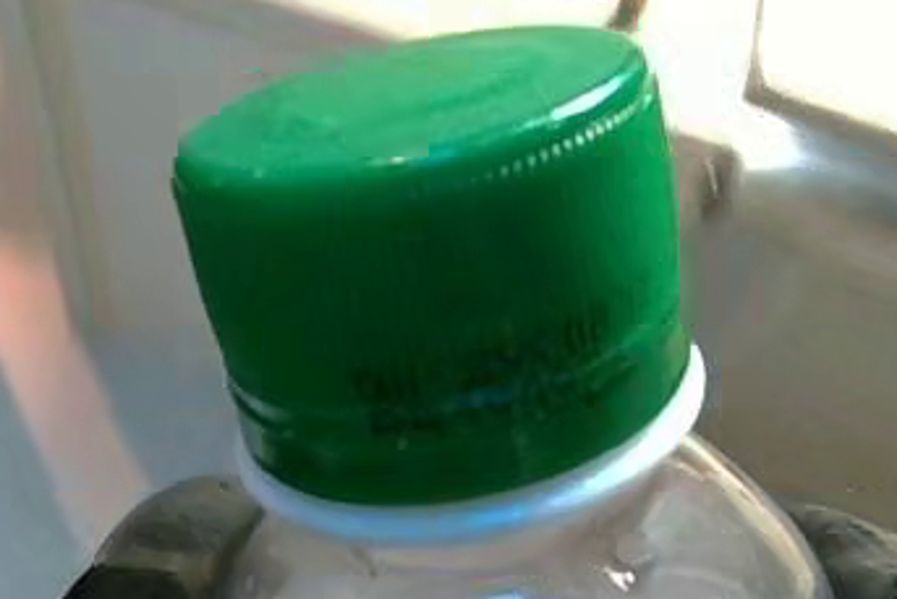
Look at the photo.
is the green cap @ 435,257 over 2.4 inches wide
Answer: No.
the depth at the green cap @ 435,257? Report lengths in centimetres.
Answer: Approximately 5.8 centimetres.
